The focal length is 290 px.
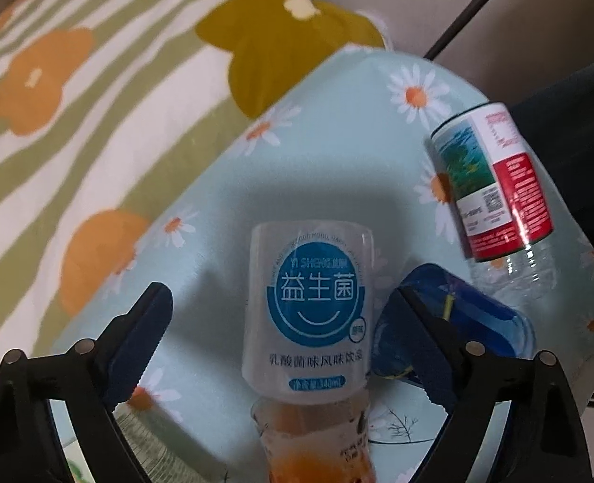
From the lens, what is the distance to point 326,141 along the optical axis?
18.3 cm

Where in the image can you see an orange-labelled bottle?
[317, 461]

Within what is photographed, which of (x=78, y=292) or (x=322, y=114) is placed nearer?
(x=322, y=114)

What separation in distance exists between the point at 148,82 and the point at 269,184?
0.235m

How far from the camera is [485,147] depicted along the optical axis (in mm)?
138

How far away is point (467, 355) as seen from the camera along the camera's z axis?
0.070m

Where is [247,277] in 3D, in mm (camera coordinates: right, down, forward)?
(-28, 21, 165)

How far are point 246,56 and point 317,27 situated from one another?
8.9cm

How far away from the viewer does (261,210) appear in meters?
0.172

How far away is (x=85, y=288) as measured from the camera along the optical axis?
0.854 feet

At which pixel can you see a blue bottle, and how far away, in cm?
[484, 317], 11.8 cm

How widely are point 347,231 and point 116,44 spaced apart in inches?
20.55

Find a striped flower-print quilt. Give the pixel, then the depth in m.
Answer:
(71, 107), 0.333 m

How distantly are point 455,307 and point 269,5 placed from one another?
0.369 meters

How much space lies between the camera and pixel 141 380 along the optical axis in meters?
0.147

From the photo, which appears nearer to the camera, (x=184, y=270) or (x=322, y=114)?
(x=184, y=270)

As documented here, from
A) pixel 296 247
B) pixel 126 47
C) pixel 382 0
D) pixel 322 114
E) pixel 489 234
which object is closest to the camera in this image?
pixel 296 247

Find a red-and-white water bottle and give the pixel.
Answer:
(491,183)

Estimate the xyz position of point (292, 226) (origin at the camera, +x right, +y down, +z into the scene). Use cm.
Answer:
(-0.2, -0.6, 11.3)

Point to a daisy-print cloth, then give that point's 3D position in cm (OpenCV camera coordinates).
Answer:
(331,145), at (2.3, -6.3, 18.3)

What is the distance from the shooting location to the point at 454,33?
27.9cm

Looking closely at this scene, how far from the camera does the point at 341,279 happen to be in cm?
11.0
